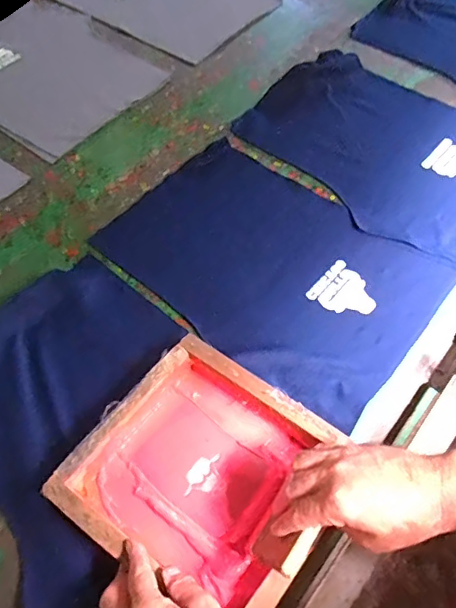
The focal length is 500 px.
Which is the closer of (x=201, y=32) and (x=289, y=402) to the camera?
(x=289, y=402)

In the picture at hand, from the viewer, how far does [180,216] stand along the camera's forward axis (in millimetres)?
812

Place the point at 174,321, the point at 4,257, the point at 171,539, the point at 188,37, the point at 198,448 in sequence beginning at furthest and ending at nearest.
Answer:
the point at 188,37 → the point at 4,257 → the point at 174,321 → the point at 198,448 → the point at 171,539

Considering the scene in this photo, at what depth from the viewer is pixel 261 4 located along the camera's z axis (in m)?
1.12

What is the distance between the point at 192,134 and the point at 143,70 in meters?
0.22

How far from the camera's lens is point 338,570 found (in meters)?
0.53

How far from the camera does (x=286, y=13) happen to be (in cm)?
110.8

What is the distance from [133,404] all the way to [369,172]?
543 mm

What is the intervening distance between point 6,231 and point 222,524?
0.56 metres

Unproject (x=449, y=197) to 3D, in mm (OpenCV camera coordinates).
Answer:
(357, -172, 805)

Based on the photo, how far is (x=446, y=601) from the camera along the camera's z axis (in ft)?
3.87

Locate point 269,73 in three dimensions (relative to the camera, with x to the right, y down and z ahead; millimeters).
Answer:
(83, -458, 1008)

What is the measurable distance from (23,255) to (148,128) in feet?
1.09

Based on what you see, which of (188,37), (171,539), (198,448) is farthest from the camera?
(188,37)

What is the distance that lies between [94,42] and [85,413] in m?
0.82

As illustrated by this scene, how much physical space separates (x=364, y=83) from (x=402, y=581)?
115.6 centimetres

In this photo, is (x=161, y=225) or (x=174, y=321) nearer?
(x=174, y=321)

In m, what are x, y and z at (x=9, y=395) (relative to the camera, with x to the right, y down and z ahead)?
(-0.273, 0.115, 0.631)

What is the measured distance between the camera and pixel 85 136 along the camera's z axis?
924mm

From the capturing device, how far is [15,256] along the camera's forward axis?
2.545 ft

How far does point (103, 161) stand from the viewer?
88.4 centimetres

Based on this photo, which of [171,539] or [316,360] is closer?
[171,539]

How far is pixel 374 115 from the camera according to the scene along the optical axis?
0.92 metres
